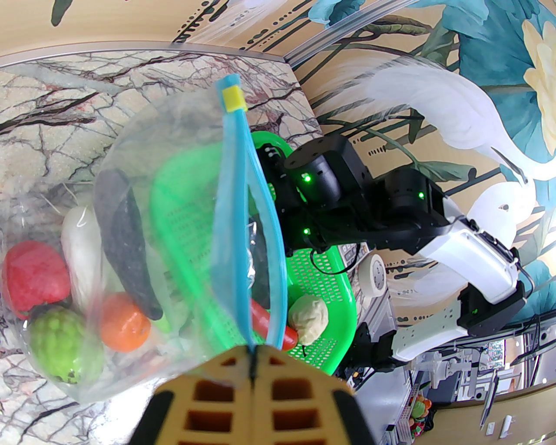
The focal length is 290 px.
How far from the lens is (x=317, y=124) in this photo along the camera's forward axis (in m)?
0.750

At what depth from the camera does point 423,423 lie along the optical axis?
1006mm

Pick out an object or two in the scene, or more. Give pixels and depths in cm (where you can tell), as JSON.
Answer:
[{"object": "light blue zipper", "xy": [236, 195]}, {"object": "red tomato", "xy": [34, 278], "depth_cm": 19.1}, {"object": "clear zip-top bag", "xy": [143, 130]}, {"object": "dark eggplant", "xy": [126, 243]}]

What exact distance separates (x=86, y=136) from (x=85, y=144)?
0.012 metres

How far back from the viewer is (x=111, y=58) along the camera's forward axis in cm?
36.2

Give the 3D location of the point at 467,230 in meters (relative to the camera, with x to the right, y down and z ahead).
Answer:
(0.235, 0.018, 0.249)

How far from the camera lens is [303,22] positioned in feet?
1.928

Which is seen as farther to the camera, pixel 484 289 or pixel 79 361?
pixel 484 289

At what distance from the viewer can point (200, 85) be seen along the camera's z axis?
18.85 inches

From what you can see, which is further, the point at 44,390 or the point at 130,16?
the point at 130,16

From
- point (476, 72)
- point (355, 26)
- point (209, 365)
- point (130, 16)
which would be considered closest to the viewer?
point (209, 365)

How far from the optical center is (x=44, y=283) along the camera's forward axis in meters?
0.197

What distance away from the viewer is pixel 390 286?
82.5cm

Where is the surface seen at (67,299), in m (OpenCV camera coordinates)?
(-0.168, 0.077, 0.213)

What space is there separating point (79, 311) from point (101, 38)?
1.344 ft

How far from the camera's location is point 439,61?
0.530 m

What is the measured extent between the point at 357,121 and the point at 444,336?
59.2 cm

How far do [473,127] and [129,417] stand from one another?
2.918 ft
